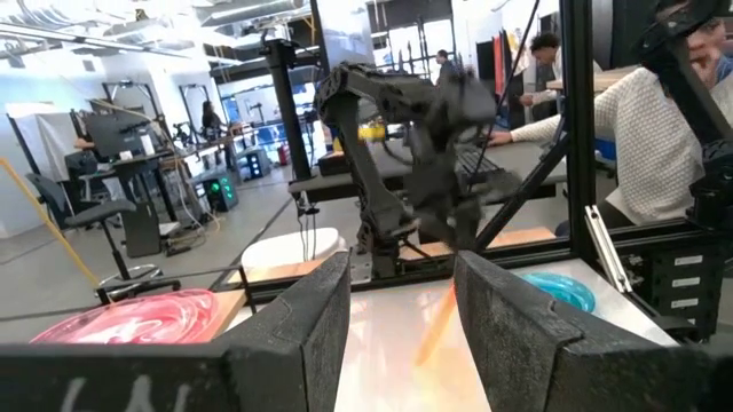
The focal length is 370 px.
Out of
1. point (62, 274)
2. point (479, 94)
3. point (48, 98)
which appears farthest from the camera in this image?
point (48, 98)

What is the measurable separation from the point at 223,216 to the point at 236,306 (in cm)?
436.1

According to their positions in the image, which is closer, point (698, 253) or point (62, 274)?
point (698, 253)

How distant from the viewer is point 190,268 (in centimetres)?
313.5

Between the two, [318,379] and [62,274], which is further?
[62,274]

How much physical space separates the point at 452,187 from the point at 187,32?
5444 mm

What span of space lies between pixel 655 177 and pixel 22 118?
244.10 inches

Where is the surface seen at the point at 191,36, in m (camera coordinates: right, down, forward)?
(-2.304, -2.251, 4.766)

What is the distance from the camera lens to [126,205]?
279.0 cm

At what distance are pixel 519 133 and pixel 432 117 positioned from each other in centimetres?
112.8

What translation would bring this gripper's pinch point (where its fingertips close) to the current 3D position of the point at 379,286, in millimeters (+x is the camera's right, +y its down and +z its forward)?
(9, 129, 602)

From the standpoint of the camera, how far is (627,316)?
0.506 m

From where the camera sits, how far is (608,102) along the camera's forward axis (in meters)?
1.324

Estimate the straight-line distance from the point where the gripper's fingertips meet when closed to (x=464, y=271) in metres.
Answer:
0.020

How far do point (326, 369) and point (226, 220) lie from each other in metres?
4.544

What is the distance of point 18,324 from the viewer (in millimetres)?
2681

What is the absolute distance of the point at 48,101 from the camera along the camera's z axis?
4.554m

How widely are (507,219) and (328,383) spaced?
0.649 metres

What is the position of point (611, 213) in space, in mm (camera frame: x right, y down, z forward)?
(913, 15, 1389)

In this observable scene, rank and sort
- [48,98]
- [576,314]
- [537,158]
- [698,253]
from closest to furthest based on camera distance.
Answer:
[576,314] < [698,253] < [537,158] < [48,98]

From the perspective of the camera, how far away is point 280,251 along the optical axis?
5.214 ft

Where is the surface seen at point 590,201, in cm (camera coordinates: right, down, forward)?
(38.5, -1.3, 64.1)

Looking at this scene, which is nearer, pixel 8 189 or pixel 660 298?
pixel 660 298

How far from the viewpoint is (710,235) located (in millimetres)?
650

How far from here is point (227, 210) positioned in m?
4.760

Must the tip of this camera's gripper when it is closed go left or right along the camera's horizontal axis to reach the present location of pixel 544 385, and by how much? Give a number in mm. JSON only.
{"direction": "right", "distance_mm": 19}

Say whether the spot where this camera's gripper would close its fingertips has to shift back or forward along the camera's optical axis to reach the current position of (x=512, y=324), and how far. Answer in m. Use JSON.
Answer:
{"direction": "back", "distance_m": 0.039}
